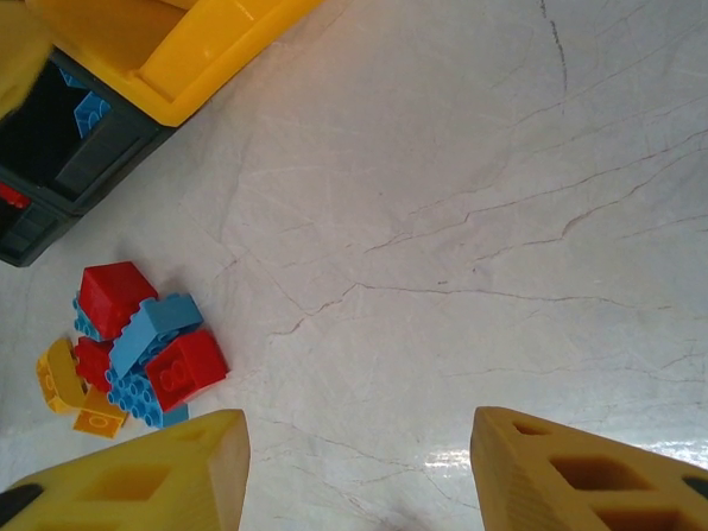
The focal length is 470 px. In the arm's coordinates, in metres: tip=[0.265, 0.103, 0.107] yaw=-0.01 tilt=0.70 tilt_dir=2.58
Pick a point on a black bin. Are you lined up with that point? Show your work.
Black bin: at (95, 169)
Spot straight below the gripper: (512, 328)
Offset right in the picture ≈ -0.227 m
Offset up in the picture ≈ 0.068 m
Picture right, in the arm's axes = (cos(yaw), sin(yaw)) = (cos(-0.01), sin(-0.01)) = (1.000, -0.010)
Picture up, in the arm's axes = (-sin(yaw), cos(yaw)) = (0.010, 1.000)
Move = offset right · picture right + offset up · picture up = -0.227 · (1.000, -0.010) + 0.068 · (0.010, 1.000) = (-0.226, 0.070) m
Goal = tip + move = (0.265, 0.103) + (-0.226, 0.070) = (0.039, 0.173) m
Distance to move = √((-0.226)² + 0.070²) = 0.237 m
Lined up (within 0.02 m)? 0.237 ≥ 0.02, so no
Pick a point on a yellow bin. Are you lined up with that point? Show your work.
Yellow bin: at (226, 31)
Spot straight below the gripper: (512, 328)
Offset right in the picture ≈ -0.105 m
Offset up in the picture ≈ 0.116 m
Picture right, in the arm's axes = (cos(yaw), sin(yaw)) = (cos(-0.01), sin(-0.01)) = (1.000, -0.010)
Picture up, in the arm's axes = (-sin(yaw), cos(yaw)) = (0.010, 1.000)
Move = offset right · picture right + offset up · picture up = -0.105 · (1.000, -0.010) + 0.116 · (0.010, 1.000) = (-0.104, 0.117) m
Goal = tip + move = (0.265, 0.103) + (-0.104, 0.117) = (0.161, 0.220) m
Distance to move = √((-0.104)² + 0.117²) = 0.157 m
Lined up (within 0.02 m)? 0.157 ≥ 0.02, so no
